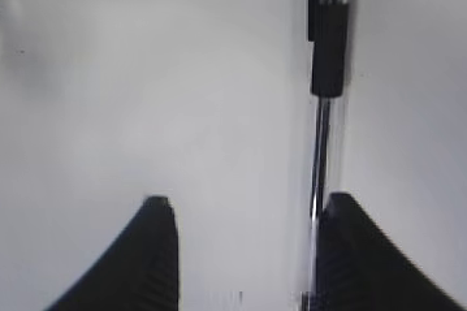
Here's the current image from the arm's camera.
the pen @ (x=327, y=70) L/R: Right
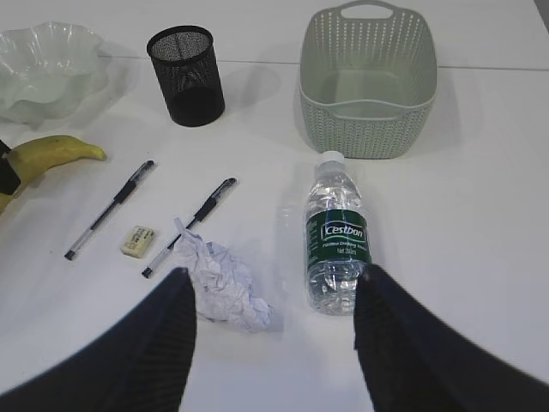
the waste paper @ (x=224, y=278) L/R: Left
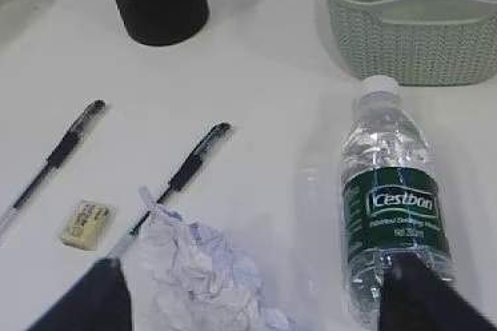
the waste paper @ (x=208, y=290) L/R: Left
